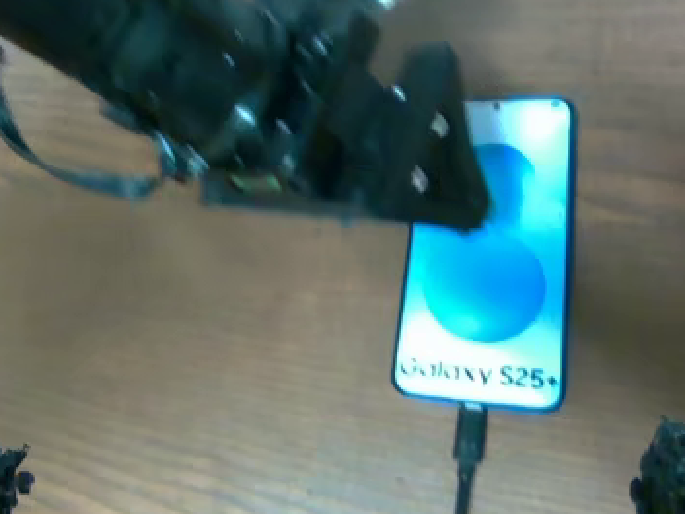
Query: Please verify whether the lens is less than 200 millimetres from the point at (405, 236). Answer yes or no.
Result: no
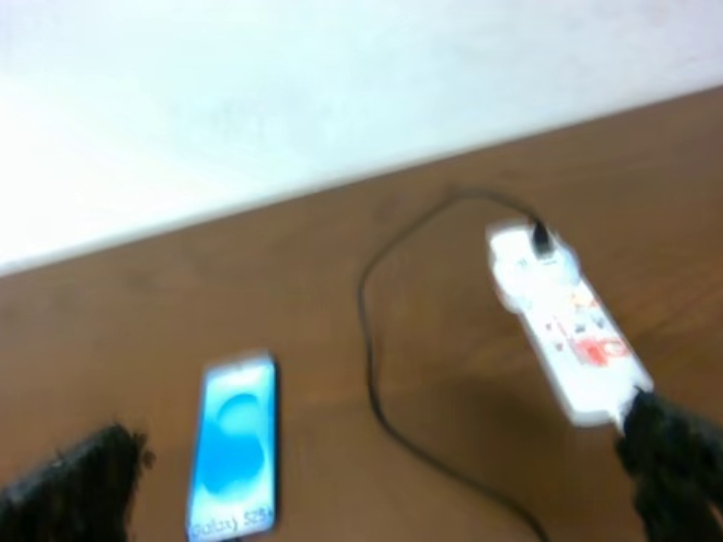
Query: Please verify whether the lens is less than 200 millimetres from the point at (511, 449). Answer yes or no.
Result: no
